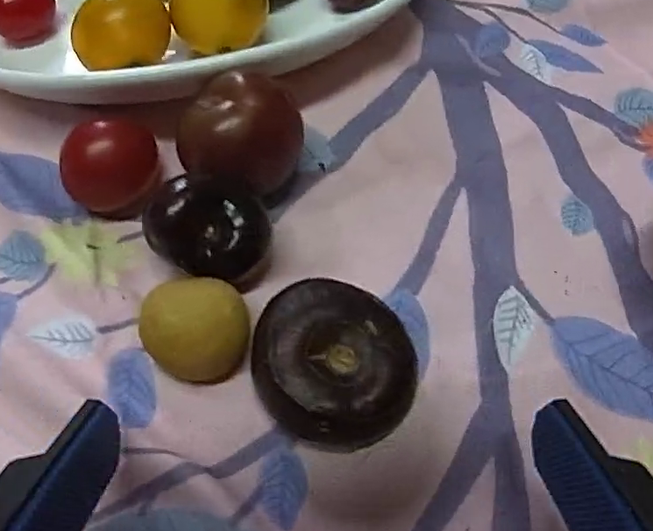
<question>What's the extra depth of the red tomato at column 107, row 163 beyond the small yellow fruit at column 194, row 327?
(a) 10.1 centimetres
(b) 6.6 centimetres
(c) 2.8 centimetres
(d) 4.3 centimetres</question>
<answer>c</answer>
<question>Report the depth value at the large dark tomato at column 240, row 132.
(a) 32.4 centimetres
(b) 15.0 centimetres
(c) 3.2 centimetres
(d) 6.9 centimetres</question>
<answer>b</answer>
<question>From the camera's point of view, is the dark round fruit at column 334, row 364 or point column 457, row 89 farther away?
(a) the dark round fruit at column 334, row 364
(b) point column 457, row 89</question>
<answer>b</answer>
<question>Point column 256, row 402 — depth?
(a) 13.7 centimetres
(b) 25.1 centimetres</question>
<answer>a</answer>
